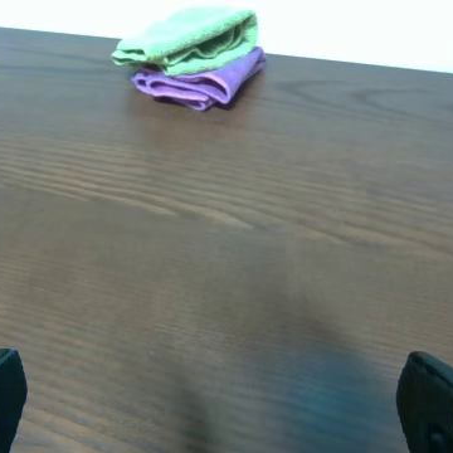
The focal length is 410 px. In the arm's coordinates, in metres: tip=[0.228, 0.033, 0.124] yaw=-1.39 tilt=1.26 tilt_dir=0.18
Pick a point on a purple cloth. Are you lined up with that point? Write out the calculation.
Purple cloth: at (198, 89)
Where the gripper would land if lowered straight down: below the image
Error right in the image ≈ -0.010 m
Error up in the image ≈ 0.374 m
Image right, in the arm's axes = (cos(yaw), sin(yaw)) = (cos(-1.39), sin(-1.39)) = (0.180, -0.984)
Image up, in the arm's axes = (-sin(yaw), cos(yaw)) = (0.984, 0.180)
Move = error right × image right + error up × image up = -0.010 × (0.180, -0.984) + 0.374 × (0.984, 0.180) = (0.366, 0.077) m
Target = tip + move = (0.228, 0.033) + (0.366, 0.077) = (0.594, 0.110) m
Distance to move = √(0.366² + 0.077²) = 0.374 m
Lined up (within 0.02 m)? 0.374 ≥ 0.02, so no
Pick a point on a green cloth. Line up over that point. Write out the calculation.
Green cloth: at (206, 37)
Where the gripper would land if lowered straight down: below the image
Error right in the image ≈ -0.002 m
Error up in the image ≈ 0.414 m
Image right, in the arm's axes = (cos(yaw), sin(yaw)) = (cos(-1.39), sin(-1.39)) = (0.180, -0.984)
Image up, in the arm's axes = (-sin(yaw), cos(yaw)) = (0.984, 0.180)
Move = error right × image right + error up × image up = -0.002 × (0.180, -0.984) + 0.414 × (0.984, 0.180) = (0.407, 0.076) m
Target = tip + move = (0.228, 0.033) + (0.407, 0.076) = (0.635, 0.109) m
Distance to move = √(0.407² + 0.076²) = 0.414 m
Lined up already (within 0.02 m)? 0.414 ≥ 0.02, so no
